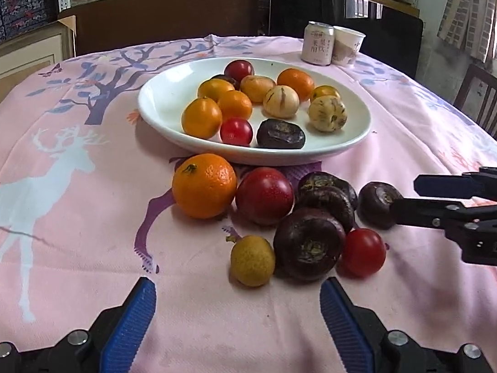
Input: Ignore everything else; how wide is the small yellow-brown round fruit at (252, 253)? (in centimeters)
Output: Looks like 2.5 cm.
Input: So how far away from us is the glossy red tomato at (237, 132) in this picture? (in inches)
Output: Depth: 9.1 in.
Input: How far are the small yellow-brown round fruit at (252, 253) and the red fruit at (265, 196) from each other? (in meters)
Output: It's about 0.043 m.
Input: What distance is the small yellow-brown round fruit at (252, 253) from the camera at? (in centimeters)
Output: Around 15.0 cm.
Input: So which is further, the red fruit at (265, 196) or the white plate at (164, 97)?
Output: That would be the white plate.
